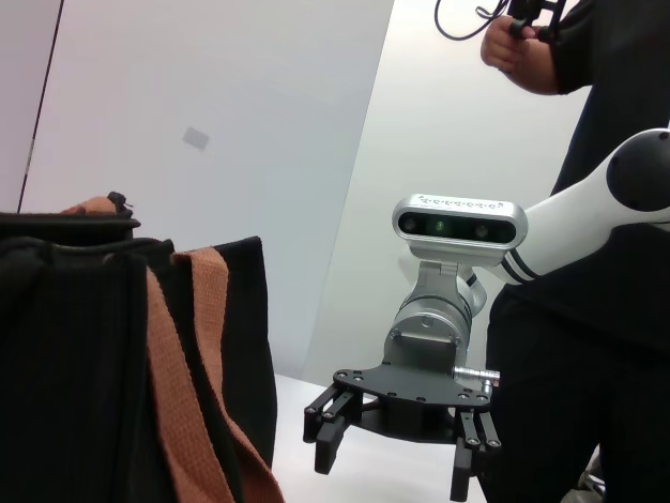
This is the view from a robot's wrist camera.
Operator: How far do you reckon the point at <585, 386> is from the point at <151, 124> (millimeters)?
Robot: About 661 millimeters.
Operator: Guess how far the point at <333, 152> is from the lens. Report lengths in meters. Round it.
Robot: That's 0.82 meters.
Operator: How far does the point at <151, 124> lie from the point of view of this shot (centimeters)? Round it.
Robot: Its depth is about 82 centimeters.
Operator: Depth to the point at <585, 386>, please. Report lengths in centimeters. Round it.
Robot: Around 88 centimeters.
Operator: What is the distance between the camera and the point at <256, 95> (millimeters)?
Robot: 816 millimeters or so.
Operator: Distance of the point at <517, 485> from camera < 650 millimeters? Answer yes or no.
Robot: no
